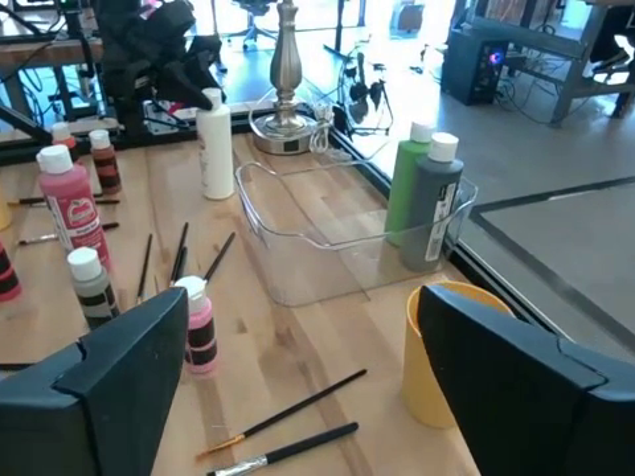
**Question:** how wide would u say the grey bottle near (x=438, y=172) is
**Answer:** Somewhere near 4.7 centimetres.

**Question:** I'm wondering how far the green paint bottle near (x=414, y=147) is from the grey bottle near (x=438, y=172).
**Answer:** Roughly 5.4 centimetres.

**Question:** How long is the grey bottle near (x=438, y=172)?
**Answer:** I'd guess 16.5 centimetres.

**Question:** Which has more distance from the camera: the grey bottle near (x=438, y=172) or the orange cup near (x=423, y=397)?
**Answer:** I'd go with the grey bottle.

